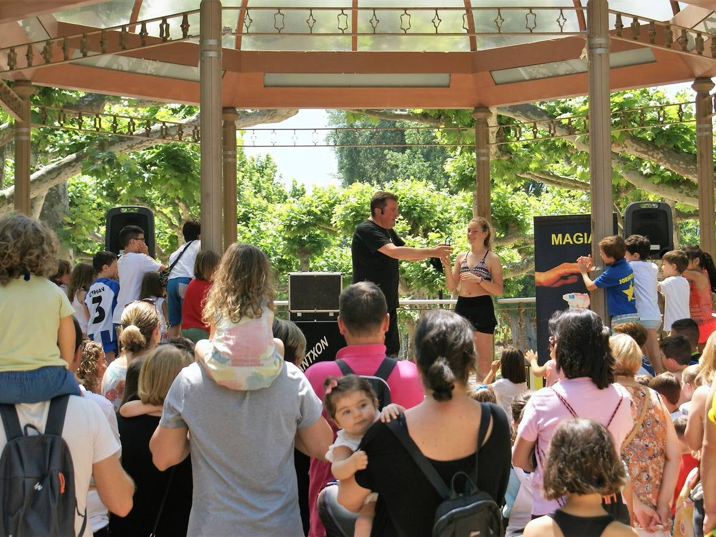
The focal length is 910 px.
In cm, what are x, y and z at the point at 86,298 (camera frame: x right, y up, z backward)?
(-220, -24, -734)

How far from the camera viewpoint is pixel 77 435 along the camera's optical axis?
3.05m

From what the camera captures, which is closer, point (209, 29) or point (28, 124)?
point (209, 29)

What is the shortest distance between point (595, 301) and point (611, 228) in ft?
1.96

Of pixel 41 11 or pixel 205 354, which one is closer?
pixel 205 354

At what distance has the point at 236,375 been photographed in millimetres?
3165

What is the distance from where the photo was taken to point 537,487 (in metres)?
3.33

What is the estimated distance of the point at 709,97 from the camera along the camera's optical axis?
1069cm

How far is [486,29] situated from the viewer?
453 inches

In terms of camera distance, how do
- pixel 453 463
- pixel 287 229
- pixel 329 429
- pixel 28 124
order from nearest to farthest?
pixel 453 463, pixel 329 429, pixel 28 124, pixel 287 229

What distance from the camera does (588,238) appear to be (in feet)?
28.7

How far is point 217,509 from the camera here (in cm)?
321

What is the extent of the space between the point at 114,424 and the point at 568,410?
5.72 ft

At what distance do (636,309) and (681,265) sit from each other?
98 centimetres

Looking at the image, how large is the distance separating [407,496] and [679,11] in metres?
9.21

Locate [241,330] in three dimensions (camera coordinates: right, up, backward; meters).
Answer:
(-0.41, -0.22, -3.21)

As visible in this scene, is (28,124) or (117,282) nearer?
(117,282)

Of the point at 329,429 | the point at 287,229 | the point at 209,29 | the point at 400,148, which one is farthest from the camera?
the point at 400,148

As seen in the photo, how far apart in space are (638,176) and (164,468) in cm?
1638

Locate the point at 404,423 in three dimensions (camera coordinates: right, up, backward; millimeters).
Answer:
(144, -483, -2813)

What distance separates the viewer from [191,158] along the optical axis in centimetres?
1815

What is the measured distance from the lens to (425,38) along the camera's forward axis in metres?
11.8

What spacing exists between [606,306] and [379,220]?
6.60 feet
